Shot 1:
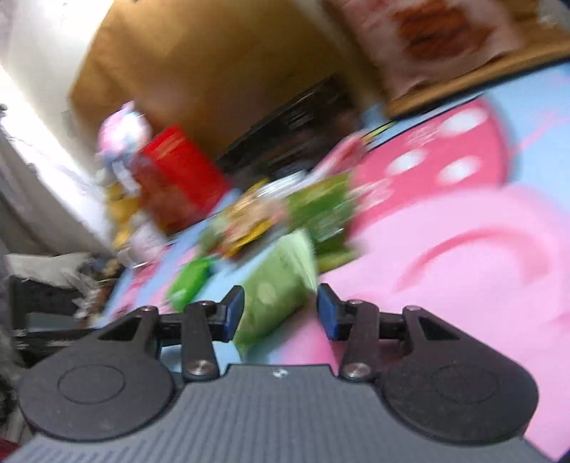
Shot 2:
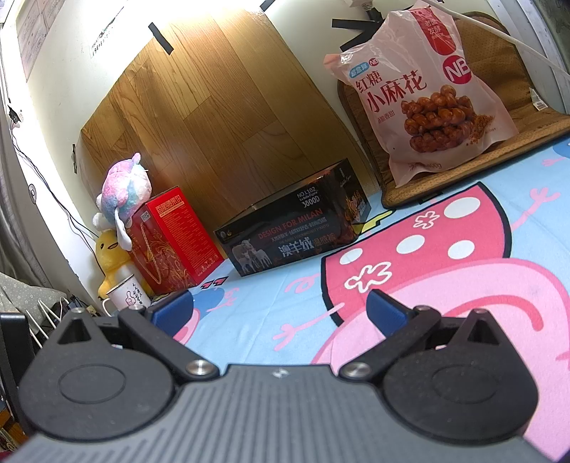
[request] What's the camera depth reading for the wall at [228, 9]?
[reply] 382 millimeters.
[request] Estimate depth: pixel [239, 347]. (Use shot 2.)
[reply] Somewhere near 229 millimeters.
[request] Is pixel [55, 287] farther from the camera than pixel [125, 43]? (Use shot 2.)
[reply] yes
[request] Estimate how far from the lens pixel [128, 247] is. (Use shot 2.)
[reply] It's roughly 508 millimeters from the lens.
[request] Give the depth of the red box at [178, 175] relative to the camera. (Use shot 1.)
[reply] I'd say 502 millimeters.
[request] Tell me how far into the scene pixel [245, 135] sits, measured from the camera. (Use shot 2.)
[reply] I'd say 478 millimeters.
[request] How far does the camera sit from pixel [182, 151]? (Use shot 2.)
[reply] The depth is 546 millimeters.
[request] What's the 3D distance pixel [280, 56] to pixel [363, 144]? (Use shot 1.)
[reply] It comes to 247 millimeters.
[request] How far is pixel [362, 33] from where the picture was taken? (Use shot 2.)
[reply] 348 millimeters or so.
